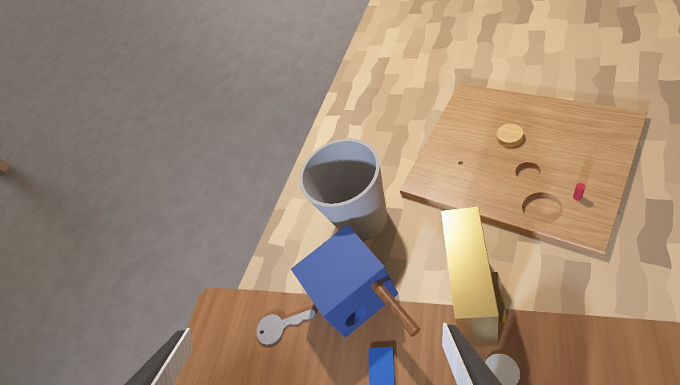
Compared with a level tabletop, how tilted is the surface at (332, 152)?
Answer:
82°.
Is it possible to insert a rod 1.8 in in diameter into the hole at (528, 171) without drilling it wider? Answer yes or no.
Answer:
No.
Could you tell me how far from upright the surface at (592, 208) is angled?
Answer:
90°.
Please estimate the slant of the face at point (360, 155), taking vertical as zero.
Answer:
8°.
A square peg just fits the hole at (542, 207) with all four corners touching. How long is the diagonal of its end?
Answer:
1.3 in.
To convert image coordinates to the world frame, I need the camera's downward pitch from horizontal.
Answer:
52°.
